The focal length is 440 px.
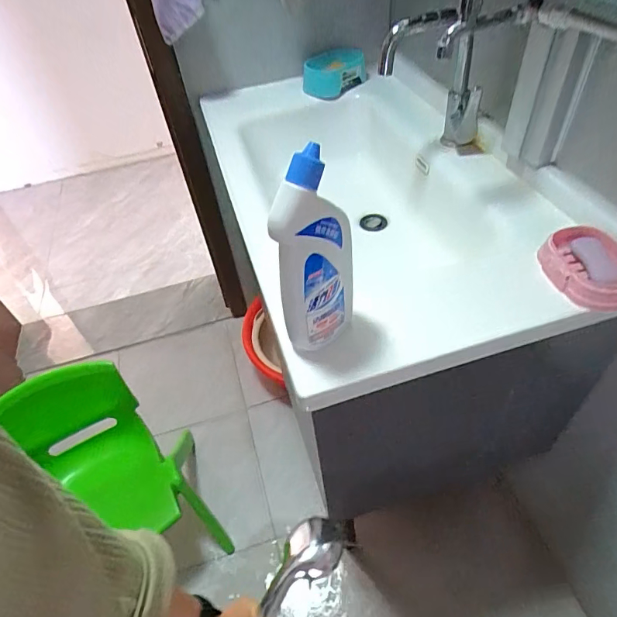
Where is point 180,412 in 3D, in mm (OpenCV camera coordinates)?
(-412, 335, 1417)

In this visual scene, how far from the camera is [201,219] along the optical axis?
5.183 ft

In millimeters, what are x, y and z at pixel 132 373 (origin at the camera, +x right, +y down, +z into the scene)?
(-609, 224, 1531)

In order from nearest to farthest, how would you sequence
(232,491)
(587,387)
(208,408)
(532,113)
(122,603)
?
(122,603)
(532,113)
(587,387)
(232,491)
(208,408)

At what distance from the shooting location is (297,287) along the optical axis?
0.46 m

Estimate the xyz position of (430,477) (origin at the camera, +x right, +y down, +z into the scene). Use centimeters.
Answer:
(27.7, 38.5, 100.3)

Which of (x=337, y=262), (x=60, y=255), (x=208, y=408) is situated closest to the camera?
(x=337, y=262)

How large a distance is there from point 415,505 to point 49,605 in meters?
0.87

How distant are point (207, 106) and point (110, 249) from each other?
41.90 inches

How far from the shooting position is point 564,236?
600 mm

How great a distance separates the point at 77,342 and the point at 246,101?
3.891 ft

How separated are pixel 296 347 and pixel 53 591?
1.027 ft

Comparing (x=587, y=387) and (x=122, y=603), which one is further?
(x=587, y=387)

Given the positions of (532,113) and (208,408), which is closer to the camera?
(532,113)

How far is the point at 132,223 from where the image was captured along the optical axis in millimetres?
1978

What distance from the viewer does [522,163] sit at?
0.74 m

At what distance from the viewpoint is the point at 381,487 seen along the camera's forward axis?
3.375 feet

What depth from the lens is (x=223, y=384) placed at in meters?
1.46

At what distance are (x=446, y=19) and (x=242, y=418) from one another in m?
1.13

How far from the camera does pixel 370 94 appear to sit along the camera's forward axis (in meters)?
0.98

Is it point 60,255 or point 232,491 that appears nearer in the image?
point 232,491

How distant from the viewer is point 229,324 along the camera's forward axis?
1.54 m

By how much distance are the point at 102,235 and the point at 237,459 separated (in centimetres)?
128.4
